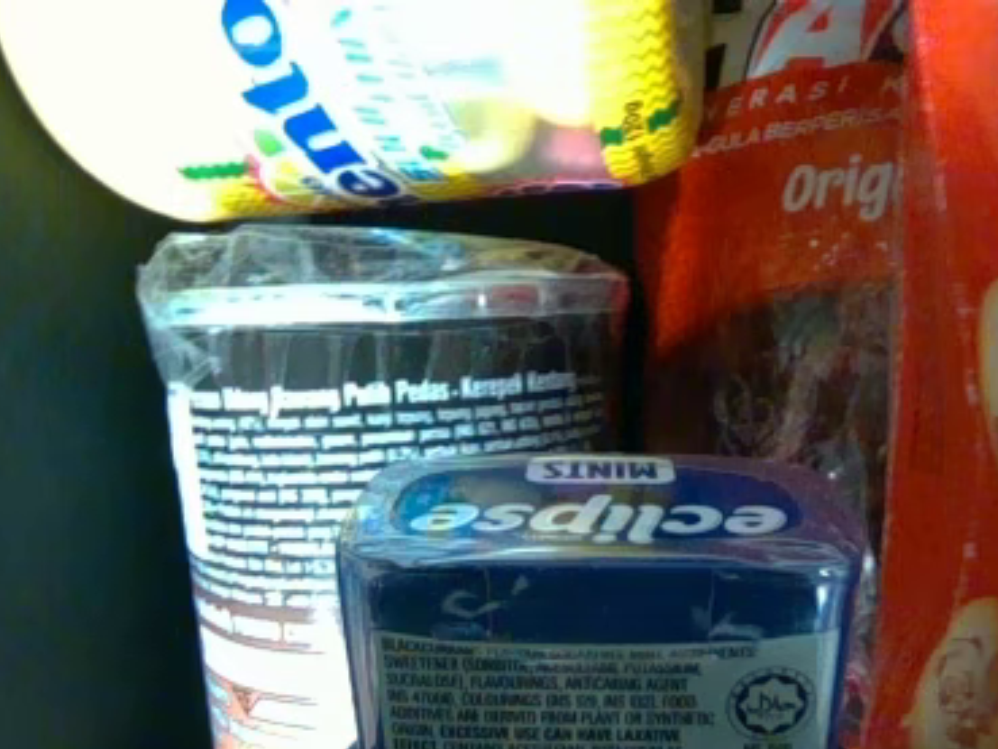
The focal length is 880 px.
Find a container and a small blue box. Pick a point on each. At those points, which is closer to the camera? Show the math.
Container: at (236, 106), depth ~ 11.4 cm
Small blue box: at (596, 598), depth ~ 6.3 cm
Compare the depths: 6.3 < 11.4
Answer: small blue box
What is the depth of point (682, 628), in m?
0.064
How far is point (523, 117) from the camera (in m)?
0.112
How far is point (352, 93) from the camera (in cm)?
11.1
